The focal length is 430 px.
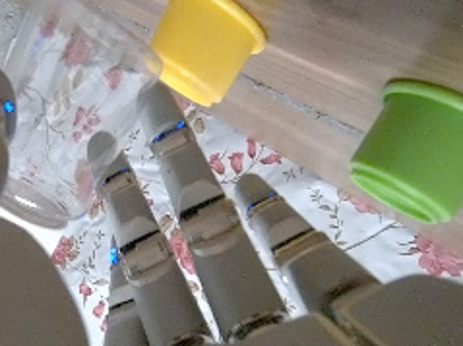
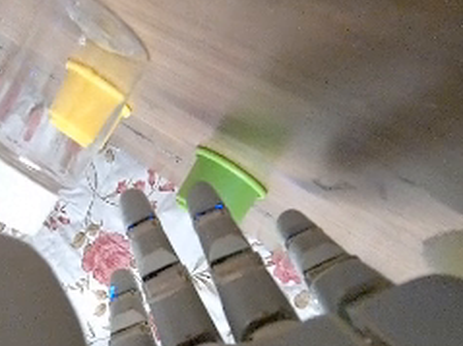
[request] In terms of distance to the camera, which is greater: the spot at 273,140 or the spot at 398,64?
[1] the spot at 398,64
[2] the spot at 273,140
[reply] 2
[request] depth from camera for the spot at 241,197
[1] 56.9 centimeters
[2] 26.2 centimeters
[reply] 2
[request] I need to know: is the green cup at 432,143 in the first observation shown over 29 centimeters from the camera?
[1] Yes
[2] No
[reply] 2
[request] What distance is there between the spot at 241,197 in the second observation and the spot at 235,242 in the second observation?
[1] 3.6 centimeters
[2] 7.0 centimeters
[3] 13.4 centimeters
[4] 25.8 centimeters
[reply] 3
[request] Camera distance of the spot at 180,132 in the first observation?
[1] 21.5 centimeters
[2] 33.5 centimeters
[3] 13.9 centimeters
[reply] 3
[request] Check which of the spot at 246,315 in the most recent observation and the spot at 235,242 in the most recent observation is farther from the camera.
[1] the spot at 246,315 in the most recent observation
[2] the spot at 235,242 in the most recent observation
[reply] 2
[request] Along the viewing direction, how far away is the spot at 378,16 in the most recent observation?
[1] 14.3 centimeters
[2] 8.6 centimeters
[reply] 2
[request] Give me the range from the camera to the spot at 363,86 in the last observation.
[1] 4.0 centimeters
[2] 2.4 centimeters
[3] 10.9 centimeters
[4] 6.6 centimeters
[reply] 3
